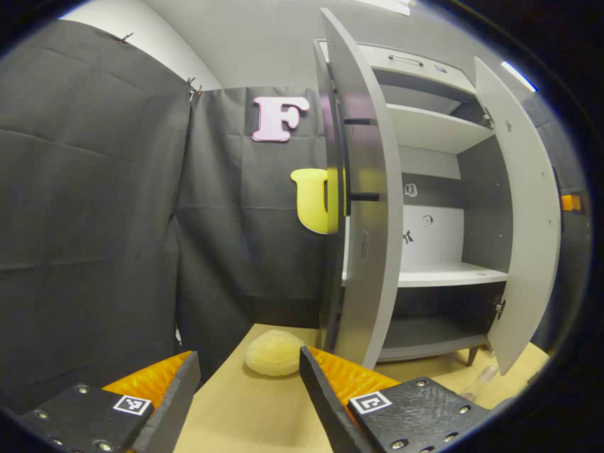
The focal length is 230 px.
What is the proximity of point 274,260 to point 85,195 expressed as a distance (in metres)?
0.783

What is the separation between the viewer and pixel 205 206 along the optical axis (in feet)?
3.069

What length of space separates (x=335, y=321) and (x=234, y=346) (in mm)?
754

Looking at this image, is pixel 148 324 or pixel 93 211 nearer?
pixel 93 211

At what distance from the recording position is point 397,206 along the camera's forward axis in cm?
20.0

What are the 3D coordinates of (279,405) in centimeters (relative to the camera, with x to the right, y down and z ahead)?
(-1.7, 47.0, 37.4)

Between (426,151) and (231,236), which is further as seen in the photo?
(231,236)

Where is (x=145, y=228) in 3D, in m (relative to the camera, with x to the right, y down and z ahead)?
(-0.600, 0.001, 0.724)

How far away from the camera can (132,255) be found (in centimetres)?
65.0

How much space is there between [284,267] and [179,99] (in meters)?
1.166

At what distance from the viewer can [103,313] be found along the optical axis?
1.578 ft

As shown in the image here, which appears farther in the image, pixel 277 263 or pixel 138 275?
pixel 277 263

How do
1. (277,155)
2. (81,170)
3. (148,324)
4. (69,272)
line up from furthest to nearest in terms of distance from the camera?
(277,155) > (148,324) > (81,170) > (69,272)

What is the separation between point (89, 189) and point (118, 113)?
38.6cm

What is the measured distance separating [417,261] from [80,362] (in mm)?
1219

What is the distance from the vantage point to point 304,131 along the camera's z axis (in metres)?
1.025

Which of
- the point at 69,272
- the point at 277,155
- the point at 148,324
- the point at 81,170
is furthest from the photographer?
the point at 277,155

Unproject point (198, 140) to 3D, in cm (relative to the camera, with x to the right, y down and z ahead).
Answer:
(-50.0, -51.2, 99.1)

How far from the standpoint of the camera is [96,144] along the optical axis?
0.483 m

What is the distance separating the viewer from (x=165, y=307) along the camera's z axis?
775 mm

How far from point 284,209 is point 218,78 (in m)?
2.807

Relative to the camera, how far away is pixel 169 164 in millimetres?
881

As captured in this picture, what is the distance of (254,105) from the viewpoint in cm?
105.8
